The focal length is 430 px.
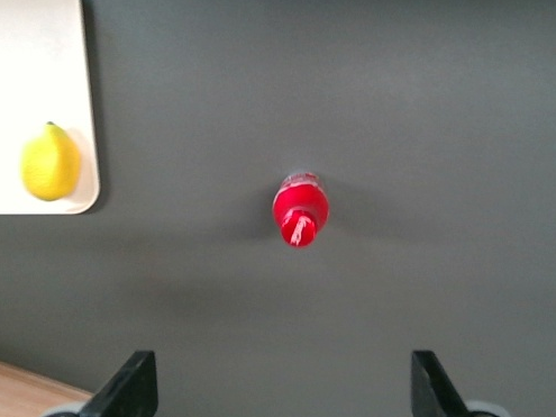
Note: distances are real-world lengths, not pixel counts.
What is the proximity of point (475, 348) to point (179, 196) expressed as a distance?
15.94 inches

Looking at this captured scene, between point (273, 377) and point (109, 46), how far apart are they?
16.96 inches

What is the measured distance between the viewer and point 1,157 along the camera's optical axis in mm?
512

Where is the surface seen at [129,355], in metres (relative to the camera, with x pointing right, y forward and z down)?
(-0.184, 0.549, 0.184)

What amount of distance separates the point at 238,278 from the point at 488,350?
32.0 cm

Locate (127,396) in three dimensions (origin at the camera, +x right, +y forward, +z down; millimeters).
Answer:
(-41, 120, 51)

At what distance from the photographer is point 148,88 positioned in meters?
0.487

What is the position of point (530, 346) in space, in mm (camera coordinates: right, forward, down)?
(313, 514, 172)

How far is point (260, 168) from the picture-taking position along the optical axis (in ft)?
1.625

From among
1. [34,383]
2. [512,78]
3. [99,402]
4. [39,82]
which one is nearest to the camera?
[99,402]

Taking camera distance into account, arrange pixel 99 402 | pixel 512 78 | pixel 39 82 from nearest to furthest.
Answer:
pixel 99 402, pixel 512 78, pixel 39 82

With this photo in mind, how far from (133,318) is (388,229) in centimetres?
32.7

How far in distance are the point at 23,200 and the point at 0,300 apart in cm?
13.1

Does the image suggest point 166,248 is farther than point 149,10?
Yes

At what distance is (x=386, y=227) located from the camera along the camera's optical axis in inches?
19.61

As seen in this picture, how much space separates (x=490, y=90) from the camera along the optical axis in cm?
46.3

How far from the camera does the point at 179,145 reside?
0.497m

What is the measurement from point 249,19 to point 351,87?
0.130 metres

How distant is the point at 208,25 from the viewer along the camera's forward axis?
471 millimetres

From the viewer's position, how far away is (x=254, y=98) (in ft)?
1.581

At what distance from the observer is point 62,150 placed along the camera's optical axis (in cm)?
48.3
